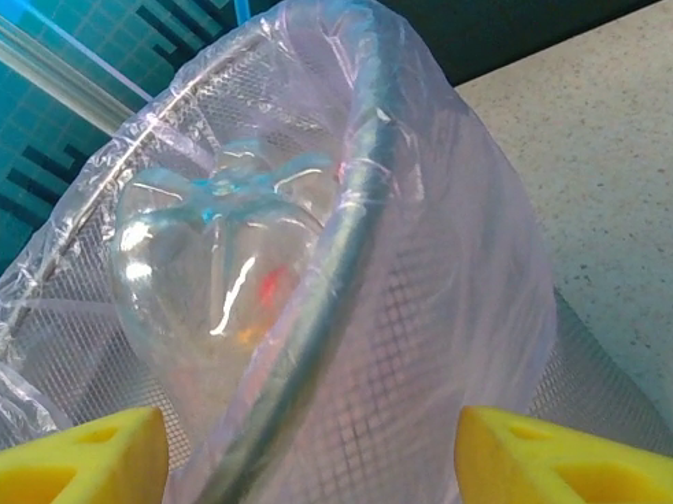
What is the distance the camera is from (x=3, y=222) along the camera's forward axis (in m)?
0.721

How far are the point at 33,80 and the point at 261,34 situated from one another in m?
0.709

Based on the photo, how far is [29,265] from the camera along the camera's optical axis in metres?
0.291

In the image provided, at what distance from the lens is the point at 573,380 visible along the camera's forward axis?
193mm

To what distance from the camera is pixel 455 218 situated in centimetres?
12.0

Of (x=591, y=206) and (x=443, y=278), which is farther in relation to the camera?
(x=591, y=206)

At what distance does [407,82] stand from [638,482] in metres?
0.088

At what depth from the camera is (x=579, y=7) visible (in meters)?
0.491

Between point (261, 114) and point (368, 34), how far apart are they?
0.136 metres

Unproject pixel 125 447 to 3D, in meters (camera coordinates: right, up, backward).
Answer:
(-0.030, -0.027, -0.074)

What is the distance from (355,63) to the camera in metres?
0.132

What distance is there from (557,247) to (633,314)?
0.258ft

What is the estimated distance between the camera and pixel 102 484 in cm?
6.5

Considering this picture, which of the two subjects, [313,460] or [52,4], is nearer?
[313,460]

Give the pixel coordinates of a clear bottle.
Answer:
[211,278]

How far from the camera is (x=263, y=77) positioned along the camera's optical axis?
0.241m

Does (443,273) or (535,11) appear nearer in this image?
(443,273)

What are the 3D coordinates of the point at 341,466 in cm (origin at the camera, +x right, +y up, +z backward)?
(0.1, -3.9, -9.9)
